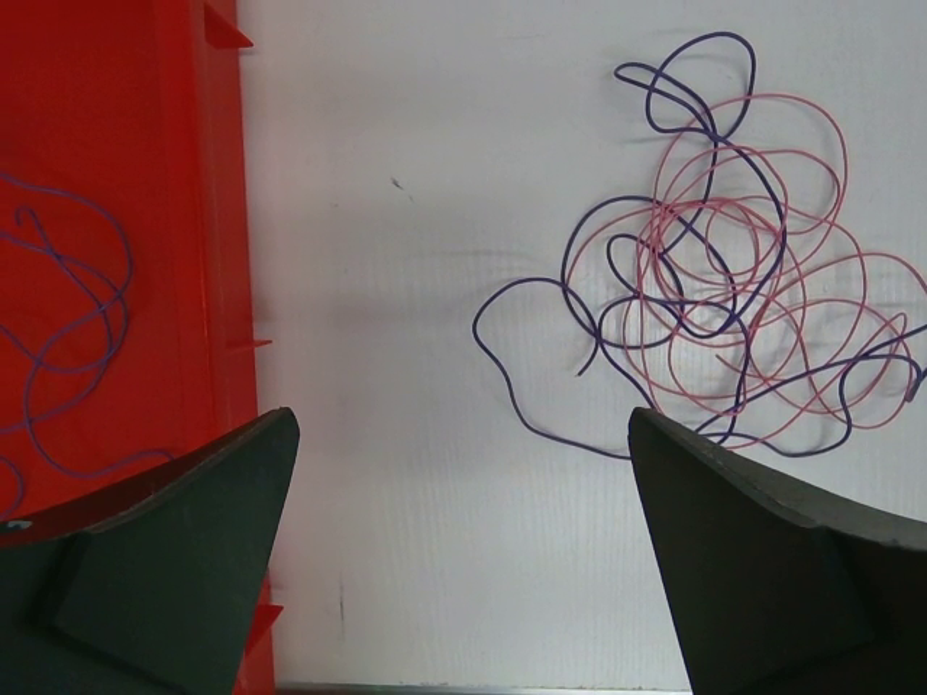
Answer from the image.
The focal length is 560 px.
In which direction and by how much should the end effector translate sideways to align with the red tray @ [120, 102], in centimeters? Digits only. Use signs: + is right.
-16.8
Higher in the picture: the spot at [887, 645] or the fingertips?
the fingertips
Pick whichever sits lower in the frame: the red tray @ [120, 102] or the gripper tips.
the gripper tips
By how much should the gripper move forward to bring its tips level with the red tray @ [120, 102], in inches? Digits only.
8.3
